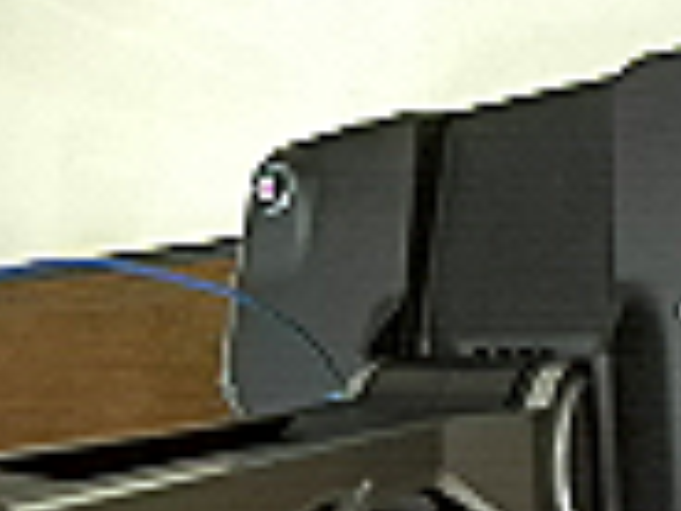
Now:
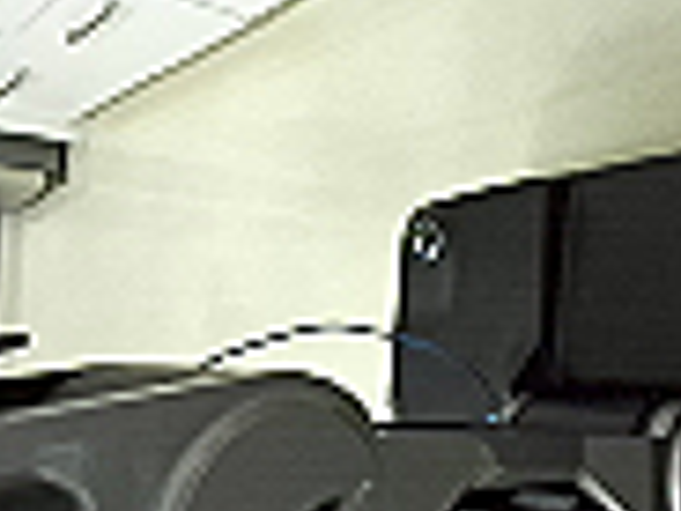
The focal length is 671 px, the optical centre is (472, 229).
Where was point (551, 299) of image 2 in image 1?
[420, 254]
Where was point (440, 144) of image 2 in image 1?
[306, 103]
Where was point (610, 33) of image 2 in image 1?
out of view
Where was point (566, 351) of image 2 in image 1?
[436, 315]
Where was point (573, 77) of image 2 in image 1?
[455, 28]
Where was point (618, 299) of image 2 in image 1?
[497, 252]
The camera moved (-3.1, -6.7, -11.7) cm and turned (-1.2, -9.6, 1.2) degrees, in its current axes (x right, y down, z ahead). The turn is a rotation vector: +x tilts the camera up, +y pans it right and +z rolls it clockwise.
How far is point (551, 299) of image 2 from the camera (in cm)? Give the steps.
In image 1: (420, 254)
Lens distortion: small
With the camera's turn undone = (420, 254) rotated by (1.2, 9.6, -1.2) degrees = (533, 240)
Parallax in y = 240 - 299 = -59 px
Pixels from centre = 240 - 229 = 11 px
Depth = (focal length × move down - pixels from centre × move ahead) / parallax = (671 × (-6.7) - 11 × (-11.7)) / (-59) = (-4495.7 - (-128.7)) / (-59) = -4367 / (-59) = 74.0 cm
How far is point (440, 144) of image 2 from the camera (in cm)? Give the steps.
In image 1: (306, 103)
Lens distortion: small
With the camera's turn undone = (306, 103) rotated by (1.2, 9.6, -1.2) degrees = (419, 94)
Parallax in y = 94 - 144 = -50 px
Pixels from centre = 94 - 229 = -135 px
Depth = (focal length × move down - pixels from centre × move ahead) / parallax = (671 × (-6.7) - (-135) × (-11.7)) / (-50) = (-4495.7 - 1579.5) / (-50) = -6075.2 / (-50) = 121.5 cm
